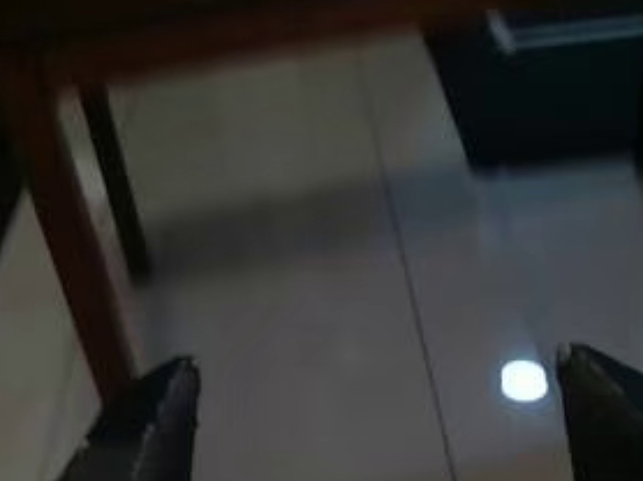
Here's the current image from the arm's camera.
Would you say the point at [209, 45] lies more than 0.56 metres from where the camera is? Yes.
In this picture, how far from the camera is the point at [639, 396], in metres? 0.094 metres.
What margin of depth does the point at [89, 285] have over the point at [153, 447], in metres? 0.785 metres.
